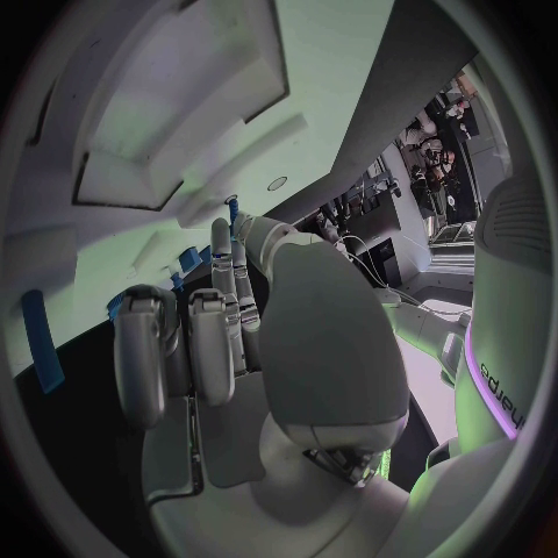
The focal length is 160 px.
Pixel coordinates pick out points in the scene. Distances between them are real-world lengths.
The straight-line distance between the spot at (x=263, y=186) and the spot at (x=264, y=149) is 5 cm.
The depth of the spot at (x=204, y=256) is 20 cm.
From the lens, the spot at (x=278, y=169) is about 12 cm away.
The camera sees the spot at (x=161, y=277) at a depth of 20 cm.
